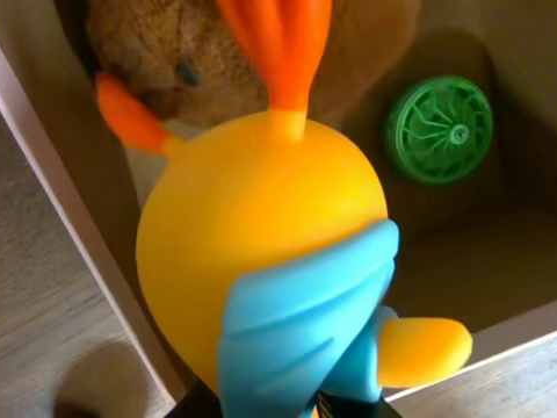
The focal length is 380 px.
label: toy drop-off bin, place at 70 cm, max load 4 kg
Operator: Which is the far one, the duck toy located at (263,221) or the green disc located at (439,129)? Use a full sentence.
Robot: As for the duck toy located at (263,221) and the green disc located at (439,129), the farther away is the green disc.
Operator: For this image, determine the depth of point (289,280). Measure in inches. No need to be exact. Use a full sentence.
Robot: From the lens, point (289,280) is about 3 inches away.
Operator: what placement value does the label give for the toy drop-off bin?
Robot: the label says to place it at 70 cm.
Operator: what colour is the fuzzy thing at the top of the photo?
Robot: brown
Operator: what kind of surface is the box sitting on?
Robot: a wood-look surface
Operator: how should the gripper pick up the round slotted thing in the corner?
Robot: grip it gently across its outer rim so the thin spokes don't get bent.
